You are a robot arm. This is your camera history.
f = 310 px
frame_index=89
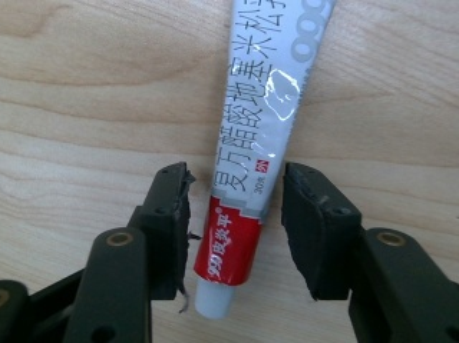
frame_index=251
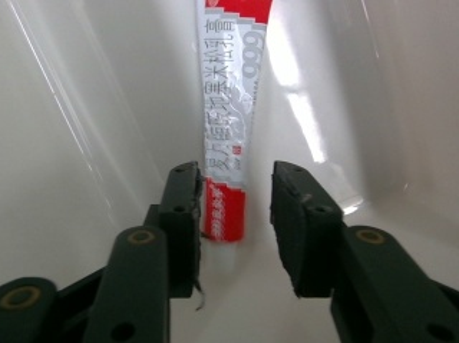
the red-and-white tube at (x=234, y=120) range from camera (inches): 5.2
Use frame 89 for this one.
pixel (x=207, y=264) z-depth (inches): 4.1
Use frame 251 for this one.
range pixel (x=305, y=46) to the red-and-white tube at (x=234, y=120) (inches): 2.0
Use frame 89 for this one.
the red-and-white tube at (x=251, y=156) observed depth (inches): 3.8
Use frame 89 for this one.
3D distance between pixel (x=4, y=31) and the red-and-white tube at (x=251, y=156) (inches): 3.7
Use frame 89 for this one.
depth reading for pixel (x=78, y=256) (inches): 5.0
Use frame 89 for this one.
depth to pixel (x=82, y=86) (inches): 4.1
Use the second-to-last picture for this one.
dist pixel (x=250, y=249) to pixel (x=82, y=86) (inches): 3.2
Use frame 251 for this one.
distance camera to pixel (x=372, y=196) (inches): 6.4
